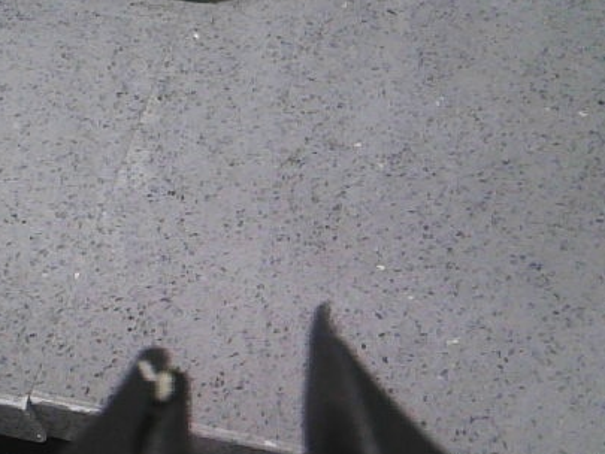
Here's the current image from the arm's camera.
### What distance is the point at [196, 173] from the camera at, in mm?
359 millimeters

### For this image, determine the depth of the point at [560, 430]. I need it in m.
0.296 meters

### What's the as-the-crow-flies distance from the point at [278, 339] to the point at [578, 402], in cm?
11.8 centimeters

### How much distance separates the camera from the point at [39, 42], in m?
0.410 meters

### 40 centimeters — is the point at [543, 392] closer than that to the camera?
yes

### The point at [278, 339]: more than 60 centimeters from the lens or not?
no

